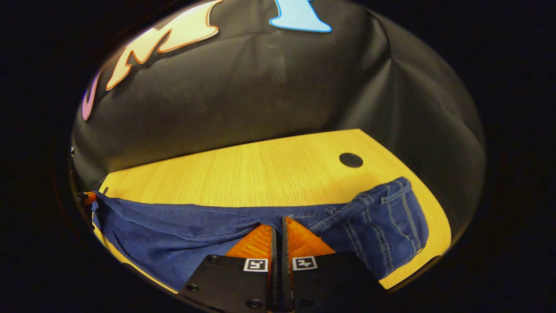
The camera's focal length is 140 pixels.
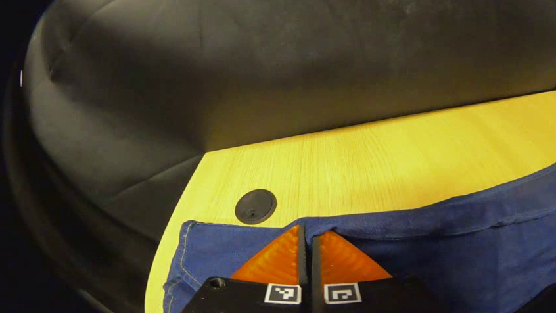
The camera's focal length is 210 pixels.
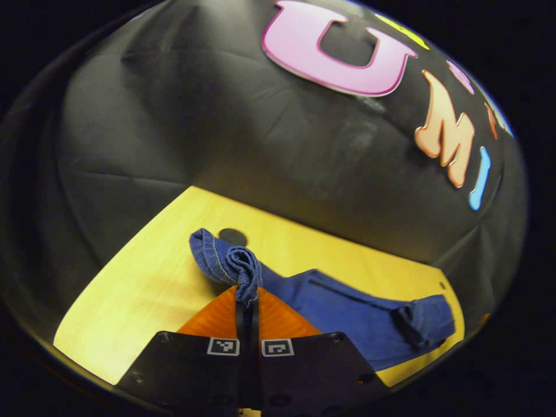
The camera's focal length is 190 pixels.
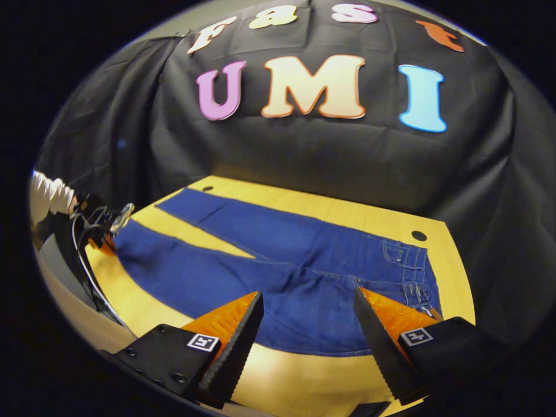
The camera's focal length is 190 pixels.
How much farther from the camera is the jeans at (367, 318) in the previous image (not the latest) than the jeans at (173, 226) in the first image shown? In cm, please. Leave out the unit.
8.9
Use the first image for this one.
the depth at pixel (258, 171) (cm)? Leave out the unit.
28.6
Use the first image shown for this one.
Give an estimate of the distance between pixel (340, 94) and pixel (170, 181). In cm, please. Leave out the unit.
55.5
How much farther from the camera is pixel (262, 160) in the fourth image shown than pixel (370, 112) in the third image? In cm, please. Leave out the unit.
42.4
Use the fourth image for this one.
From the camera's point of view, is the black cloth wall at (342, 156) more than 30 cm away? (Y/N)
Y
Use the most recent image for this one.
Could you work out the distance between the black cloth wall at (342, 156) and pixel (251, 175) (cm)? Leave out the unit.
38.3
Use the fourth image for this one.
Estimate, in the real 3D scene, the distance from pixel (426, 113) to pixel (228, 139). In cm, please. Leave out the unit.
74.8
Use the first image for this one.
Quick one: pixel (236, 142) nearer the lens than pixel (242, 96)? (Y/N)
N
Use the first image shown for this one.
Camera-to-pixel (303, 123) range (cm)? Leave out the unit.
40.3
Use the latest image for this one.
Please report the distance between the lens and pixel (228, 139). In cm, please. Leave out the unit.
71.0
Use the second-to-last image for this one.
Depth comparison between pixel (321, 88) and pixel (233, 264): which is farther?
pixel (321, 88)
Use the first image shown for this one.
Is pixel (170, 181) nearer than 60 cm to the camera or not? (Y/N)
Y
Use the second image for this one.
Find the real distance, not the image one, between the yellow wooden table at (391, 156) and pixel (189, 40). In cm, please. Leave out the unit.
30.7
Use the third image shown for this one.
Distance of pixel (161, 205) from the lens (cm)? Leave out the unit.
37.7
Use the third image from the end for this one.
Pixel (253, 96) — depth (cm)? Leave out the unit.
27.0
